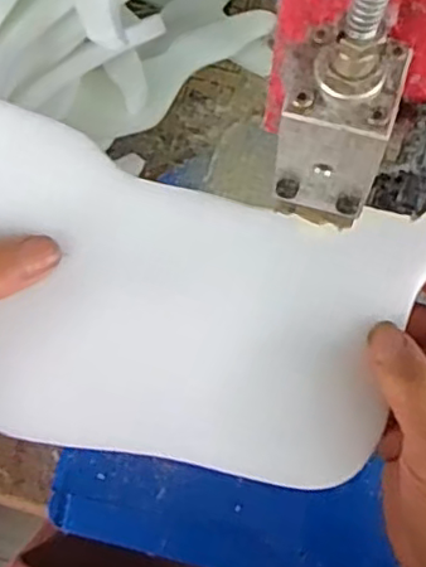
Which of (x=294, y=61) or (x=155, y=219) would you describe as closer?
(x=294, y=61)

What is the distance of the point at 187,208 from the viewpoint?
12.74 inches

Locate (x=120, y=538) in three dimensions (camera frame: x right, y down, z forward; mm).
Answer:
(-63, 173, 491)

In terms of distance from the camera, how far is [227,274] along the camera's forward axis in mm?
327

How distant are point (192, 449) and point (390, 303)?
111 mm

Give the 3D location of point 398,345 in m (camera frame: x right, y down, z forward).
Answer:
(0.082, 0.028, 0.325)

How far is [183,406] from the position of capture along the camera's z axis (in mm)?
322

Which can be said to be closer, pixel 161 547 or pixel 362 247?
pixel 362 247

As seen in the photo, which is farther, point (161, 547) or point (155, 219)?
point (161, 547)

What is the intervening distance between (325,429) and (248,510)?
0.187 m

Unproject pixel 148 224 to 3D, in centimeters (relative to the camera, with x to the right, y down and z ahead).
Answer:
(-2.8, -2.5, 31.8)

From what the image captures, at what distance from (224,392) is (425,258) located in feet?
0.356

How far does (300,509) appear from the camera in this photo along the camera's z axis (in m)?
0.485

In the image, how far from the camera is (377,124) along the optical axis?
0.227 meters

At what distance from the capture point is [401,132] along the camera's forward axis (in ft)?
0.843

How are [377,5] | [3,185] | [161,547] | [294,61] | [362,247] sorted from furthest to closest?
1. [161,547]
2. [362,247]
3. [3,185]
4. [294,61]
5. [377,5]

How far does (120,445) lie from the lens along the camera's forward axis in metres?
0.319

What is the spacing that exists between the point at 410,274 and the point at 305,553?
0.233 metres

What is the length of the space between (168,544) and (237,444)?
0.658ft

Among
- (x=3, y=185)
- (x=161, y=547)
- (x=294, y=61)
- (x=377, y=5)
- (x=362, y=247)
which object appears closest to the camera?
(x=377, y=5)

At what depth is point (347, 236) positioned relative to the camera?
1.105ft

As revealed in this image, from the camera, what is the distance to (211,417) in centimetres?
32.3

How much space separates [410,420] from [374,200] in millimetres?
92
